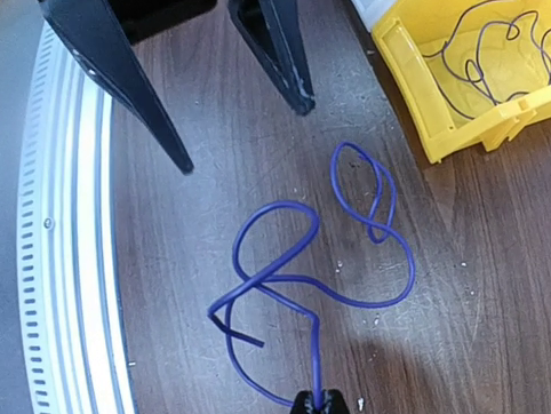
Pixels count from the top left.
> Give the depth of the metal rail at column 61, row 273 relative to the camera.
32.2 cm
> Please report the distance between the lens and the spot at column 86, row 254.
32.1 cm
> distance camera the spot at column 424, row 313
25.2 cm
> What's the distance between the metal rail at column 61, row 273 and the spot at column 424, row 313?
31.2 cm
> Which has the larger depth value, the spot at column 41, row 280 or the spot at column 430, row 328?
The spot at column 41, row 280
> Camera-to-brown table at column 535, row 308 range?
23.3 cm
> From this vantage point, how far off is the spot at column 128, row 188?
32.5 cm
